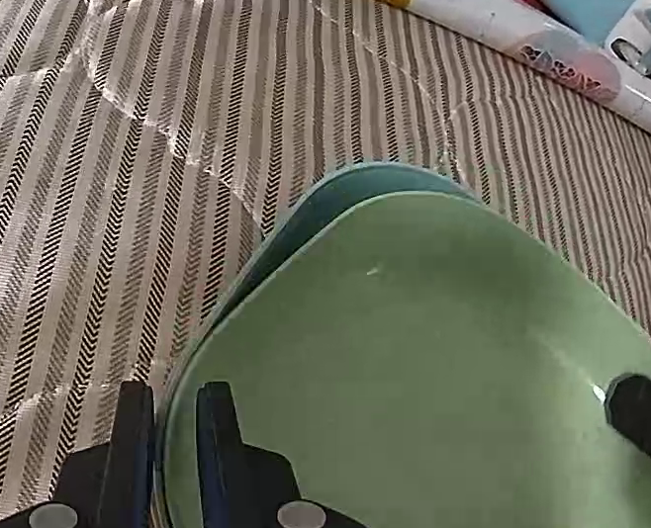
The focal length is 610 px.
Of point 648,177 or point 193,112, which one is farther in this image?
point 648,177

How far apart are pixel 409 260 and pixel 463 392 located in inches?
1.63

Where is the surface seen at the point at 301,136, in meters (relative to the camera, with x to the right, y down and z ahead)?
(-0.008, -0.045, 0.214)

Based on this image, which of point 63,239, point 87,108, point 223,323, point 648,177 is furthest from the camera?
point 648,177

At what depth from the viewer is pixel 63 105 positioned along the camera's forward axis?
17.5 cm

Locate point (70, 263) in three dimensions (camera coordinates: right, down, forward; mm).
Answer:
(-69, 0, 156)

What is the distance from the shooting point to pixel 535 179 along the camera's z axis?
270mm

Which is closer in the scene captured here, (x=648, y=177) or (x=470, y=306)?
(x=470, y=306)

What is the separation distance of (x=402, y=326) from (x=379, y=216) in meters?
0.032

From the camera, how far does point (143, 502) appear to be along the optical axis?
8.2 cm

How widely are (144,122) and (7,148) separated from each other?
1.83 inches

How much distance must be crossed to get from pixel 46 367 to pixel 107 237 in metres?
0.042

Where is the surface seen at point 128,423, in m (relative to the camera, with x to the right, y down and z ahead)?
(-0.033, 0.028, 0.098)

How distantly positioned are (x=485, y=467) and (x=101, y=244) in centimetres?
12.8

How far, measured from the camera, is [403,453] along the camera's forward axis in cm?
15.8

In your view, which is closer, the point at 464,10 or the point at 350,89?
the point at 350,89

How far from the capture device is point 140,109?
18.8 cm

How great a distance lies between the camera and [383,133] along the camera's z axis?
0.234 m

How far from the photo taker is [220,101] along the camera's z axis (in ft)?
0.670

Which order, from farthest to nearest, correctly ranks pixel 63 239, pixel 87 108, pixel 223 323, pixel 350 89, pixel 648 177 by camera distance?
pixel 648 177 > pixel 350 89 > pixel 87 108 > pixel 63 239 > pixel 223 323

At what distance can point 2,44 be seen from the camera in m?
0.173

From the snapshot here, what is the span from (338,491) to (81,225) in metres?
0.102

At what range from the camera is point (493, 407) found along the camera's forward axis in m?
0.174
